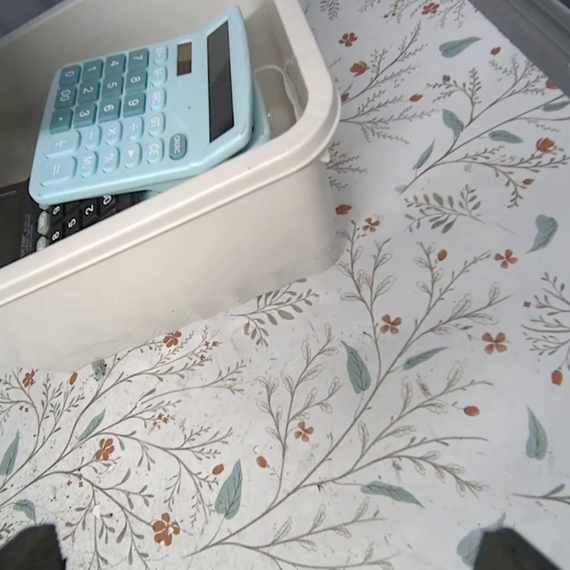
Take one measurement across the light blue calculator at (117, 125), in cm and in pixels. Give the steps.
Real size ≈ 14.8 cm
Edge pixels: (34, 155), (252, 78)
Size in pixels = √((252 − 34)² + (155 − 78)²) = 231 px
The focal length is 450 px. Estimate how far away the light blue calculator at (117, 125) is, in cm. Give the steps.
Distance from the camera = focal length × real size / size in pixels = 450 × 14.8 / 231 = 28.8 cm
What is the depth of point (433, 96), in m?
0.364
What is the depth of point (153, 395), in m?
0.341
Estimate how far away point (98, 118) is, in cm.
28.9
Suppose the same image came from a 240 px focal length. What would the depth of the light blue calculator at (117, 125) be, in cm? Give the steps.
Distance from the camera = focal length × real size / size in pixels = 240 × 14.8 / 231 = 15.4 cm
